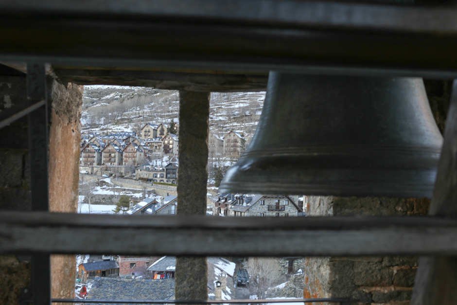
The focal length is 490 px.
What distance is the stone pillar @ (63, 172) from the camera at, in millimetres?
2975 mm

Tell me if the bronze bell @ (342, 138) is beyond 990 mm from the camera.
yes

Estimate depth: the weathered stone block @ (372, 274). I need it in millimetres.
2820 mm

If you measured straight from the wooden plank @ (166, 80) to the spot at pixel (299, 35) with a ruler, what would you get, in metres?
1.810 m

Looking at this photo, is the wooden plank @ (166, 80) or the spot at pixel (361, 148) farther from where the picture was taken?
the wooden plank @ (166, 80)

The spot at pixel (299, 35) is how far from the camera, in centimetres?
120.6 cm

